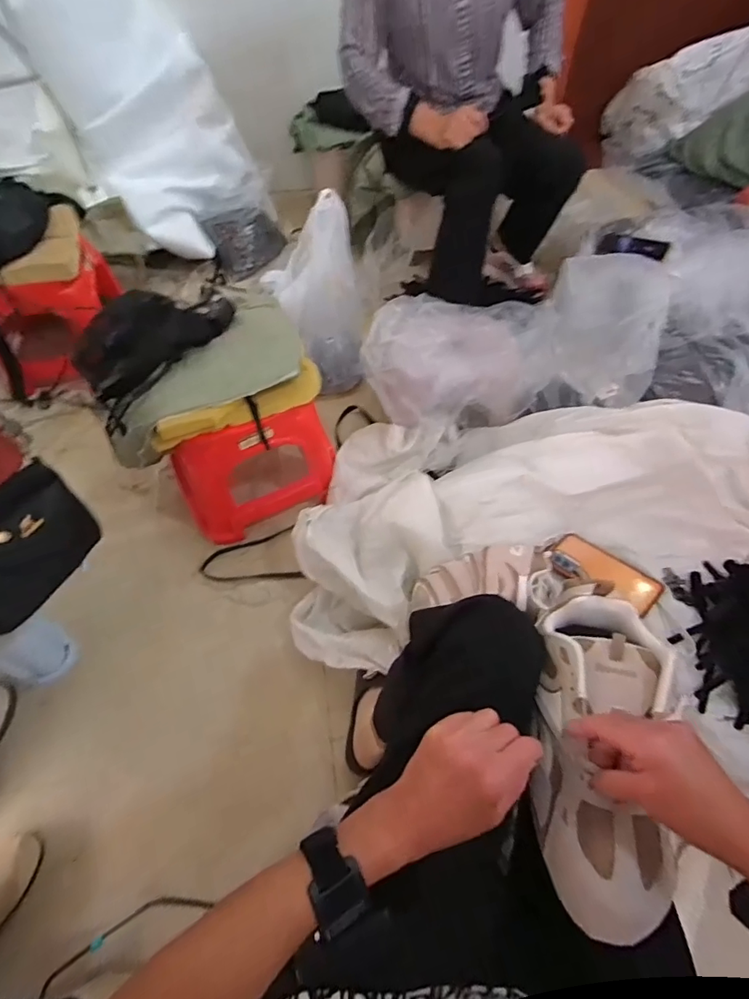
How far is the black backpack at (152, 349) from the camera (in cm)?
84.4
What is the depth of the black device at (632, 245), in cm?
127.0
